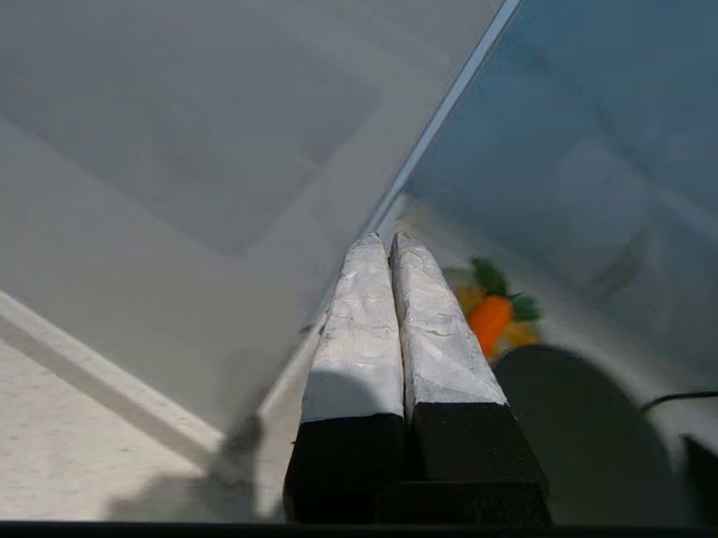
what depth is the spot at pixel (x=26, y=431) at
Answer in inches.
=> 13.8 in
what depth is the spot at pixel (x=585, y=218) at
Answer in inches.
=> 23.7 in
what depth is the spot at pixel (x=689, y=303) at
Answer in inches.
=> 24.3 in
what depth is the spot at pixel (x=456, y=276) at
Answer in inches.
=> 24.7 in
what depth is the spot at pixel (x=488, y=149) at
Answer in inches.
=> 23.5 in
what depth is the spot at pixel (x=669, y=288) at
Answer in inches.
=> 24.2 in
